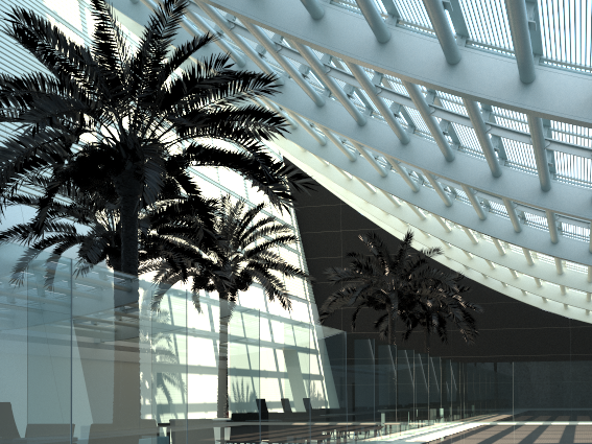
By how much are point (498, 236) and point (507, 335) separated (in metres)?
18.9

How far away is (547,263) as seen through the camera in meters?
28.6

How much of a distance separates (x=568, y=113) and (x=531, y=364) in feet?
97.6

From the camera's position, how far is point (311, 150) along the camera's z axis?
25130 mm

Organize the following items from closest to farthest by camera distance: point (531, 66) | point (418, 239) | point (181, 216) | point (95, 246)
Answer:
1. point (531, 66)
2. point (95, 246)
3. point (181, 216)
4. point (418, 239)

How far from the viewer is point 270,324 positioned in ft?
50.4

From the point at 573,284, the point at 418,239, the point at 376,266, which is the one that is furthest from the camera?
the point at 418,239

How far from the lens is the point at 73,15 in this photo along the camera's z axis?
27.4m

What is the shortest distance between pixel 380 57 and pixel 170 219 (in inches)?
328

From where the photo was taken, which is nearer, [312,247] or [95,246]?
[95,246]

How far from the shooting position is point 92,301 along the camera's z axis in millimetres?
9873

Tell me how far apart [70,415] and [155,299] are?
2.37 meters

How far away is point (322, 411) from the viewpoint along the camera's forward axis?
1799 cm

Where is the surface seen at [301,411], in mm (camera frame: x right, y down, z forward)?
(91, 3506, 16666)

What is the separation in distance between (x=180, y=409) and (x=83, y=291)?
107 inches

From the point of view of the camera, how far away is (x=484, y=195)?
2053 centimetres

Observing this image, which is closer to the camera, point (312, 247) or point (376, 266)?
point (376, 266)

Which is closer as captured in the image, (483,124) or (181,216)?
(483,124)

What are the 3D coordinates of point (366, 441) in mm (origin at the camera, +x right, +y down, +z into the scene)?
(1715, 5294, 21543)

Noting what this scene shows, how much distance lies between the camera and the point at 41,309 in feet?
29.3

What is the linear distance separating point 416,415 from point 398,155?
12.6 metres

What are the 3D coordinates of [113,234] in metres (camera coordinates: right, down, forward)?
(-3.62, 0.28, 18.46)

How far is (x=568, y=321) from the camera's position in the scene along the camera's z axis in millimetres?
40167
